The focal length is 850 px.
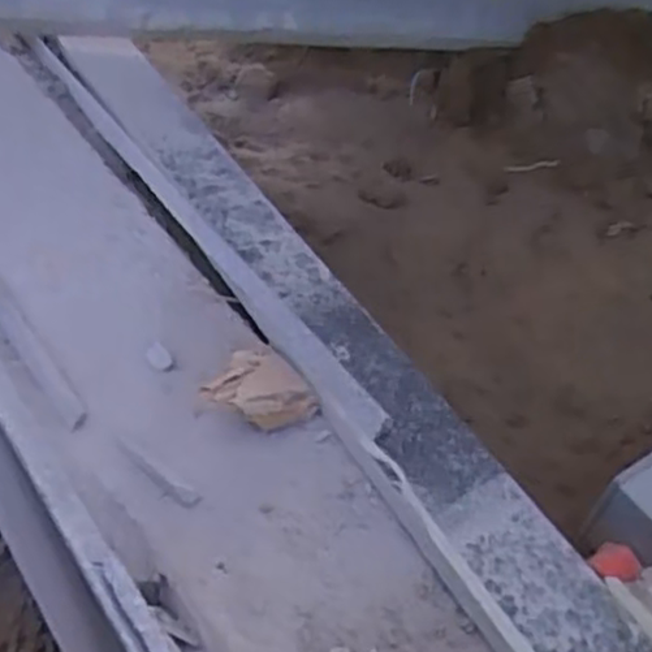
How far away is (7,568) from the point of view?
152.8cm

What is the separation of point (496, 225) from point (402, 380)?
31.0 centimetres

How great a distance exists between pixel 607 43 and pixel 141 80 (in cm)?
46.4

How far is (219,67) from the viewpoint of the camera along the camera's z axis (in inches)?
39.11

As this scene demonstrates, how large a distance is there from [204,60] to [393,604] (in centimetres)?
72.2

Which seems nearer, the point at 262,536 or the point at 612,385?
the point at 262,536

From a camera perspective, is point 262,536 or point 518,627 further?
point 262,536

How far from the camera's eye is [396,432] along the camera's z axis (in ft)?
1.705

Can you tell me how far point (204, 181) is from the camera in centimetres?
71.2

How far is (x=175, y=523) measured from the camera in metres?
0.490

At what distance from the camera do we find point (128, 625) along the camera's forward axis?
420 mm

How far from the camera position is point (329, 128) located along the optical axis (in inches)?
34.96

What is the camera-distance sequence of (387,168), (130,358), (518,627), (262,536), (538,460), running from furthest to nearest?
1. (387,168)
2. (538,460)
3. (130,358)
4. (262,536)
5. (518,627)

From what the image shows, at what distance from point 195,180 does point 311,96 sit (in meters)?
0.277

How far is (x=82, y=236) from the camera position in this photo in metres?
0.677

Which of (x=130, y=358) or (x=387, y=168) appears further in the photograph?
(x=387, y=168)

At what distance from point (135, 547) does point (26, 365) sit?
155 millimetres

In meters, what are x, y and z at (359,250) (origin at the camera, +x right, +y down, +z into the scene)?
(0.032, -0.071, 0.797)

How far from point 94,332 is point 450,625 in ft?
1.002

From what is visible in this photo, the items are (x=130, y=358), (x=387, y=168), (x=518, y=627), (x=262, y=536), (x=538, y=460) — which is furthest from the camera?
(x=387, y=168)

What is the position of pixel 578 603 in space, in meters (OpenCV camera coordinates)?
(0.132, 0.145, 0.444)

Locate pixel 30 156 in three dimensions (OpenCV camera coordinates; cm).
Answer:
(-26.3, -15.1, 76.5)

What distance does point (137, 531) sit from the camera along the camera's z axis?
0.491m
